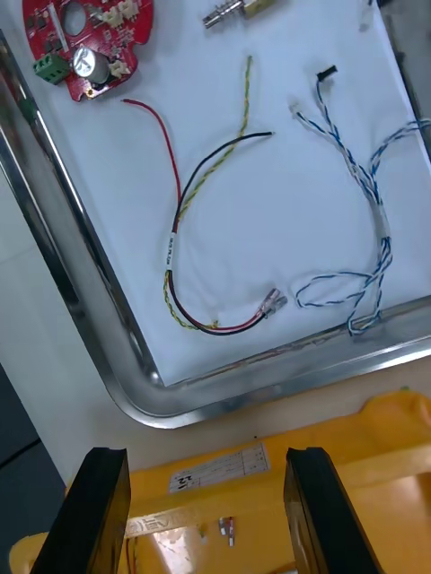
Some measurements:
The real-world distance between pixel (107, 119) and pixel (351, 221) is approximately 169 millimetres.
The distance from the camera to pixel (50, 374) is 280 millimetres.
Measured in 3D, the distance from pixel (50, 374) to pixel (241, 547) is 208 millimetres.
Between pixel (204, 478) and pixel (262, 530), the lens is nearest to pixel (204, 478).
